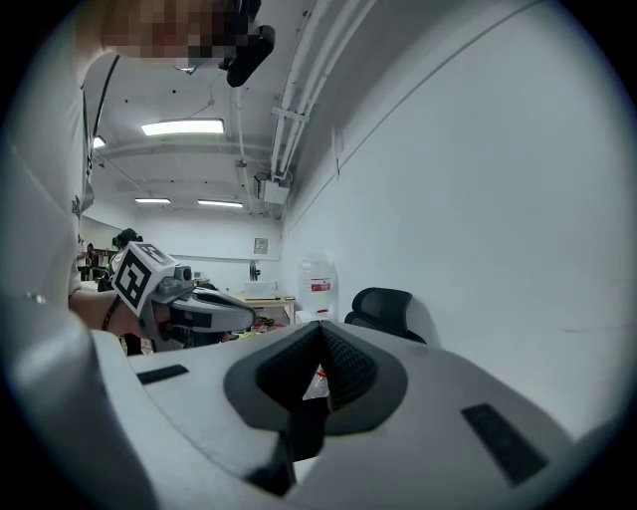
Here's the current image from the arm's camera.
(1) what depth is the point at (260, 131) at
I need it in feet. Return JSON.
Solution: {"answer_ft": 7.6}
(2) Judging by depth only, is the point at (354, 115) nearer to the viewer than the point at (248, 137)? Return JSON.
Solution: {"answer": true}
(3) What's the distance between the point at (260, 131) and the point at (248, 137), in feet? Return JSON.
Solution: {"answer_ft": 0.9}
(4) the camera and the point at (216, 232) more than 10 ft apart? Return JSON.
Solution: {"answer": true}
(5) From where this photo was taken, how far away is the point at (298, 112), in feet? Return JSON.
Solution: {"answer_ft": 4.2}
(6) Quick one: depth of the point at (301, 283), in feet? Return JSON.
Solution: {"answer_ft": 4.3}
